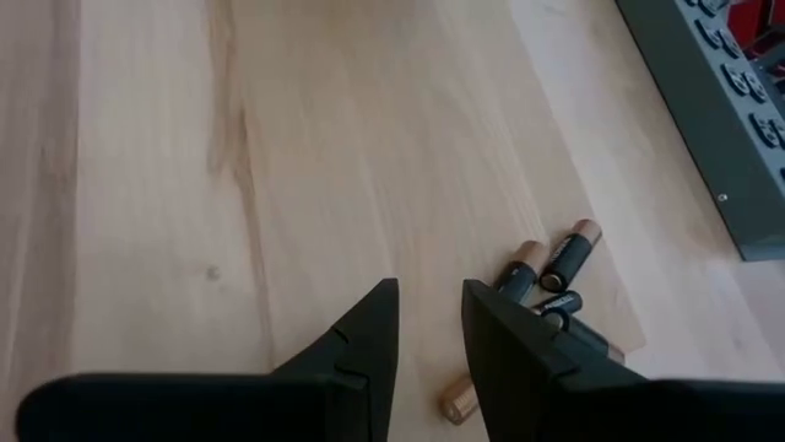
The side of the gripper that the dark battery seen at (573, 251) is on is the right.
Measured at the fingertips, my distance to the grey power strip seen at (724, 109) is 34.0 cm.
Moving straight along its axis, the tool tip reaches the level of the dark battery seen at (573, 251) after 7.2 cm.
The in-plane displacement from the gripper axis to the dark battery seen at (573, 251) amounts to 7.2 cm to the right and 2.1 cm down.
